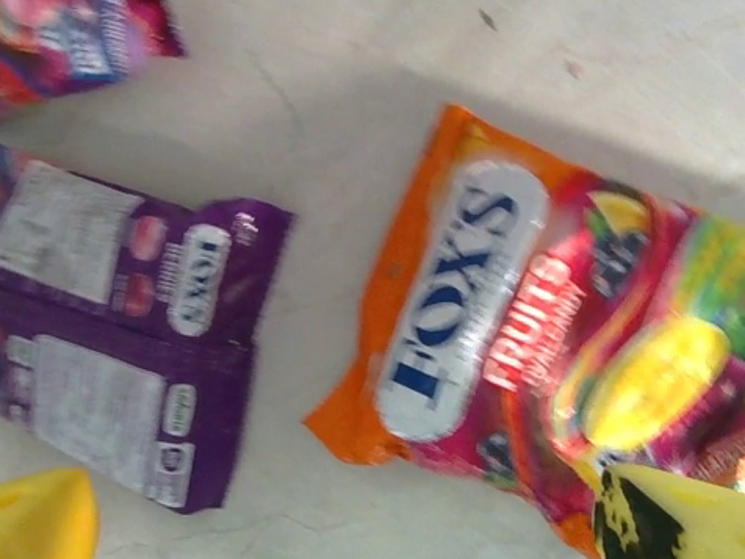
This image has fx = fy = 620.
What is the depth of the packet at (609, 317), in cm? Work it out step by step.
Real size ≈ 10.5 cm
Opposite edges: (535, 503), (657, 197)
Size in the image = √((657 − 535)² + (503 − 197)²) = 329 px
Distance from the camera = focal length × real size ÷ size in the image = 620 × 10.5 ÷ 329 = 19.8 cm
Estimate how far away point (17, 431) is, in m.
0.30
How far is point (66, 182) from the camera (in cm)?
26.0
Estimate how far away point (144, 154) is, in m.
0.28
